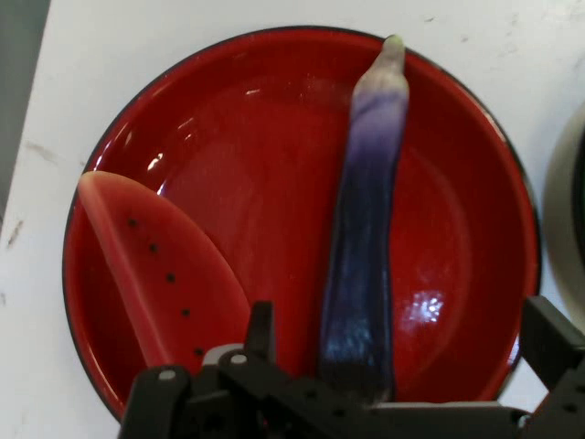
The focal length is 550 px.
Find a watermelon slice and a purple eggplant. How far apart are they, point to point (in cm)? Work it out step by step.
Watermelon slice: pixel (161, 262), depth: about 25.9 cm
Purple eggplant: pixel (366, 238), depth: about 27.3 cm
Gap across the image: about 9.8 cm
Depth gap = 27.3 - 25.9 = 1.4 cm
Distance = sqrt(gap across the image^2 + depth gap^2) = sqrt(9.8^2 + 1.4^2) = 9.9 cm
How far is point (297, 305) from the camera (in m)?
0.306
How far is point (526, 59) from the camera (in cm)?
32.2
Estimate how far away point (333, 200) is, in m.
0.318
